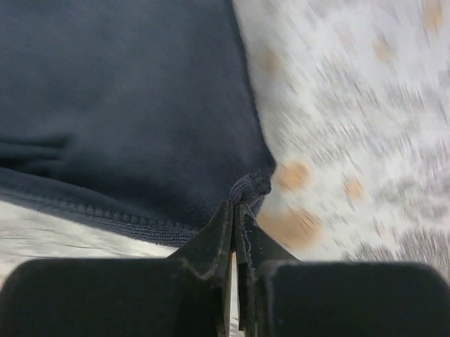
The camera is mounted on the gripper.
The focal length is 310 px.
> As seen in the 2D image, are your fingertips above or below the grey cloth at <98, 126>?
below
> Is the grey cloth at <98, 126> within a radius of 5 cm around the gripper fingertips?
no
